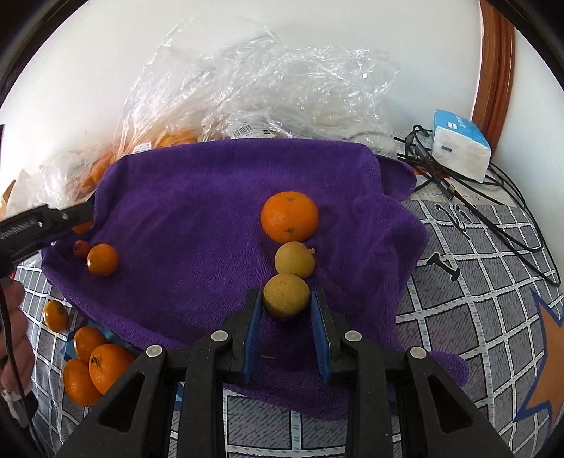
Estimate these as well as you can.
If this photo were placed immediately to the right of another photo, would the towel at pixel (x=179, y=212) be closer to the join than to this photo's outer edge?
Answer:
Yes
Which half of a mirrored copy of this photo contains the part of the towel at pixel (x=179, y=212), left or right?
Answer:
Right
